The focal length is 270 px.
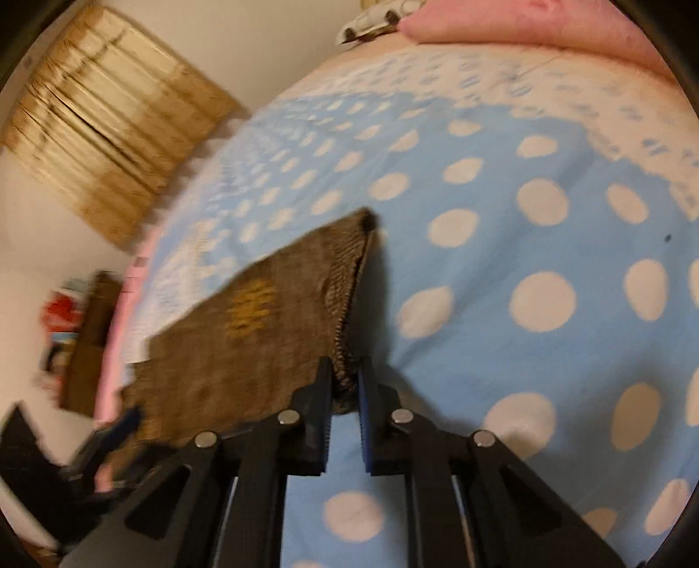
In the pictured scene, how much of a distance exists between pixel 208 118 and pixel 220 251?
179.6cm

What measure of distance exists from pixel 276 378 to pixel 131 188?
2169 mm

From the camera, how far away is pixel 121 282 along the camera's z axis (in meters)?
1.809

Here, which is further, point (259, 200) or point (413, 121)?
point (259, 200)

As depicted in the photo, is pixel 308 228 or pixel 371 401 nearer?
pixel 371 401

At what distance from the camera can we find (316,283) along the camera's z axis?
0.587 feet

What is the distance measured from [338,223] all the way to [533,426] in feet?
0.592

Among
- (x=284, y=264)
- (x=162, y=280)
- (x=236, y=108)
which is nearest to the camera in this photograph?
(x=284, y=264)

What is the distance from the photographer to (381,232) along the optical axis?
0.603 ft

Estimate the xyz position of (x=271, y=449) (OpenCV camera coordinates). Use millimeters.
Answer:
(-19, 42, 64)

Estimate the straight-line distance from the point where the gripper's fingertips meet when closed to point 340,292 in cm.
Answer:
5.1

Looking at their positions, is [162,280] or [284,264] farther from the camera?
[162,280]

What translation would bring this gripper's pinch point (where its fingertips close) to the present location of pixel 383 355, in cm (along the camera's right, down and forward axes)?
(2.2, -0.6, 1.2)

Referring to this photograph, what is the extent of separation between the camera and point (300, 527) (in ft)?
0.380

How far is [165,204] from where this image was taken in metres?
1.714

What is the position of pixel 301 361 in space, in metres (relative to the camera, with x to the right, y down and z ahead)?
(-0.024, 0.038, 0.158)

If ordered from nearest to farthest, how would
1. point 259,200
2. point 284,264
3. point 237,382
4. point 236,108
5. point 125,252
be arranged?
1. point 237,382
2. point 284,264
3. point 259,200
4. point 236,108
5. point 125,252

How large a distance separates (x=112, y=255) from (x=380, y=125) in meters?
2.492

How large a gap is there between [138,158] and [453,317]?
2191 mm

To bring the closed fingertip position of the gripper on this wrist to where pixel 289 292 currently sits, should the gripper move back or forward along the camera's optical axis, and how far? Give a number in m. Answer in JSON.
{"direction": "forward", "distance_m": 0.063}

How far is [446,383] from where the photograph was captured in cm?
11.6

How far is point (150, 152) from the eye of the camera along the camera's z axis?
135.5 centimetres

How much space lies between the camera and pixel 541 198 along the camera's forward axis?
0.121 meters

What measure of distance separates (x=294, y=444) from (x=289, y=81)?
2209mm

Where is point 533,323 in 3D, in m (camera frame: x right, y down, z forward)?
(0.090, 0.012, 0.102)

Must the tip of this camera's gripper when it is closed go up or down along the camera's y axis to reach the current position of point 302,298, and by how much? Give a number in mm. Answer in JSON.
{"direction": "up", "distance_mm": 37}

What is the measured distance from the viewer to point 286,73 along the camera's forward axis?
1427 mm
